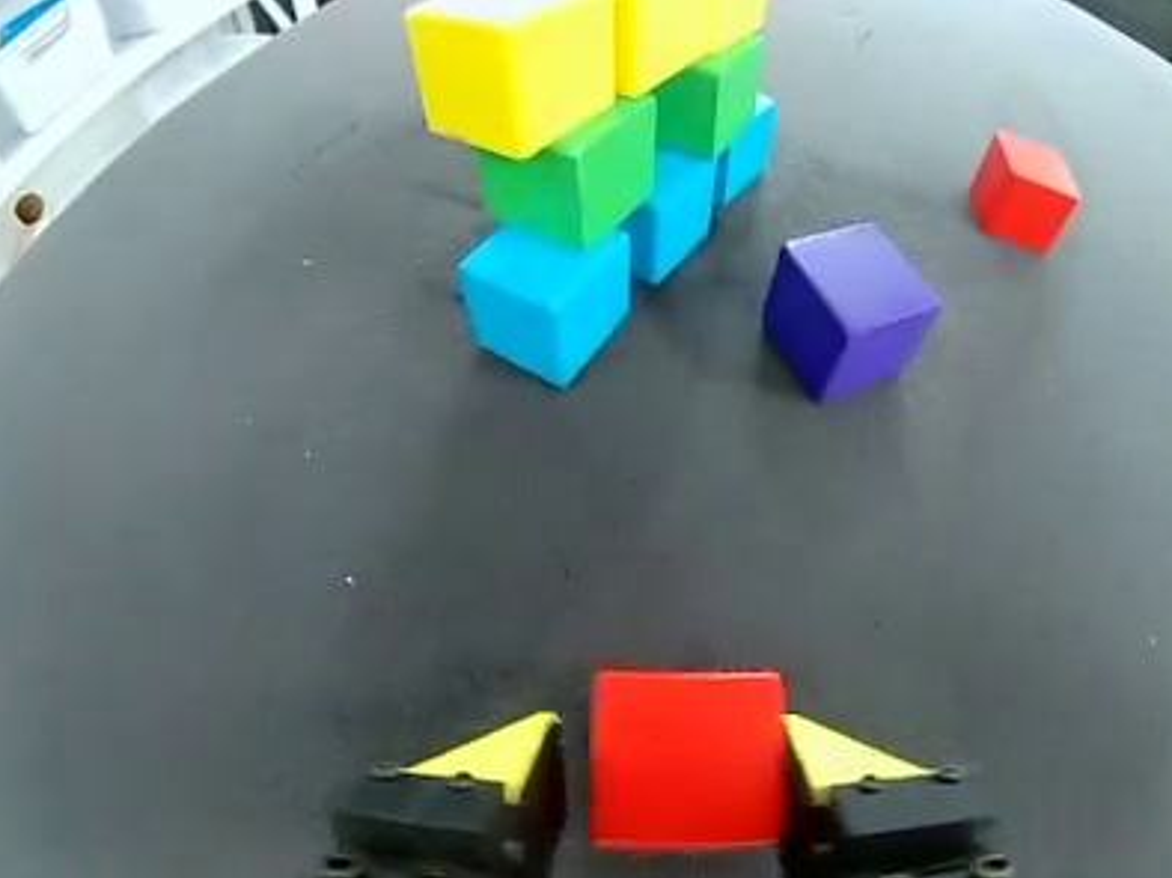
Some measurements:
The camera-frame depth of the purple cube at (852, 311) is 13.4 centimetres.
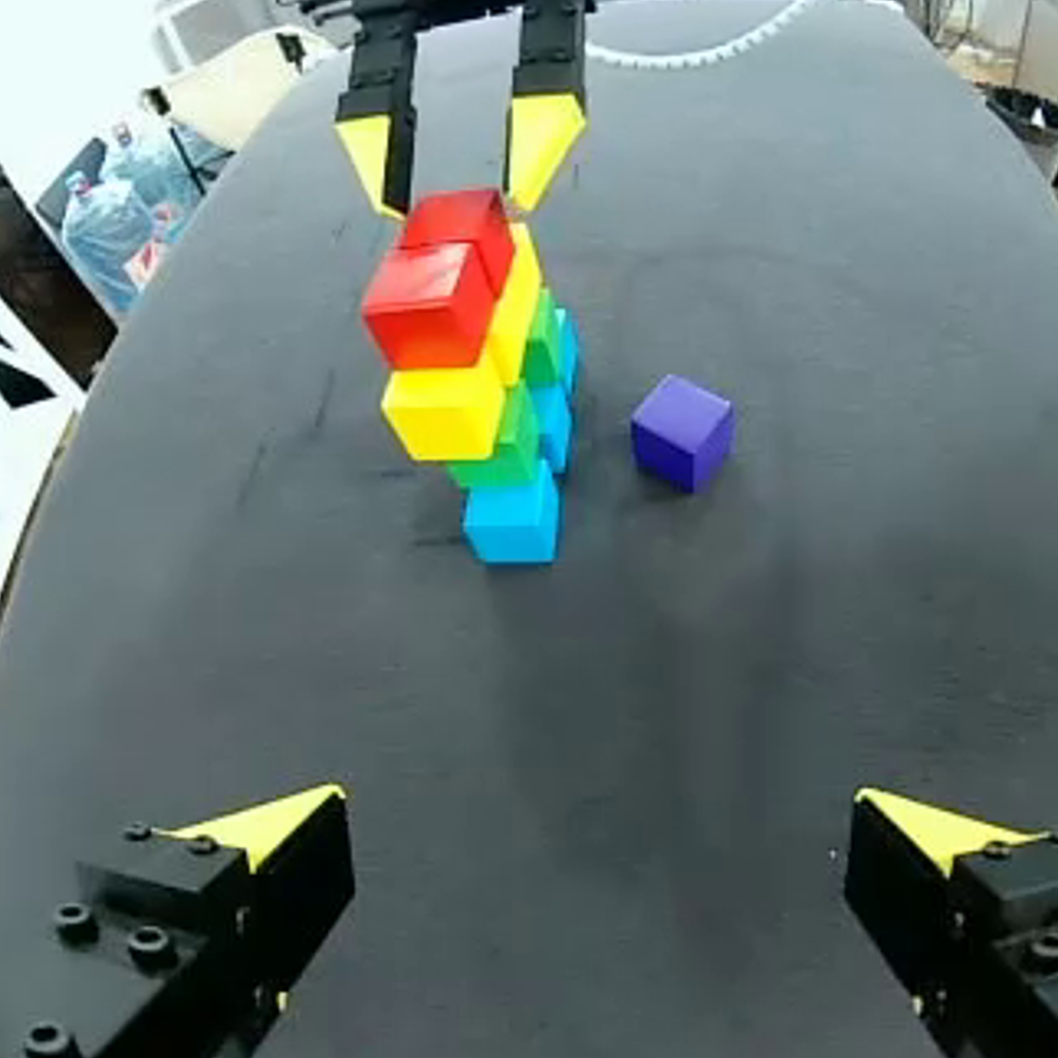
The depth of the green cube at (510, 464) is 24.7 centimetres.
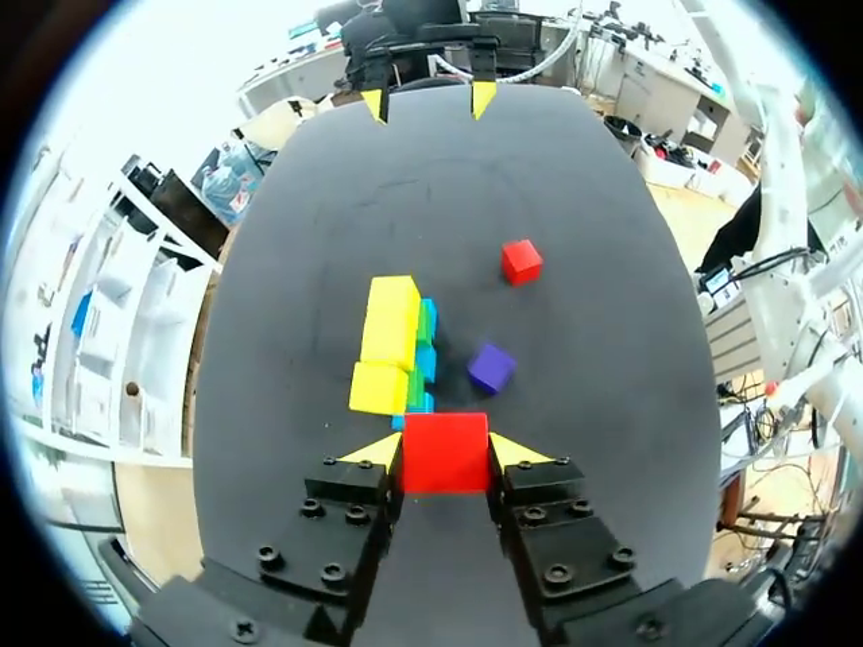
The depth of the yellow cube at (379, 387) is 17.2 centimetres.
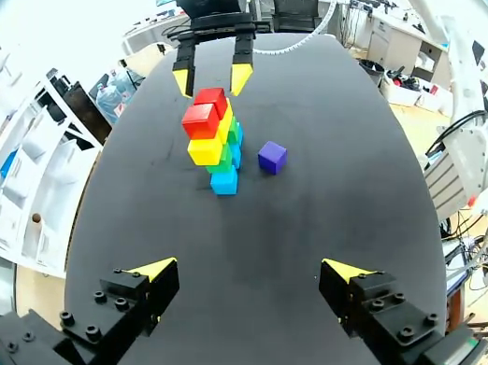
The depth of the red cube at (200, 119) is 19.2 centimetres.
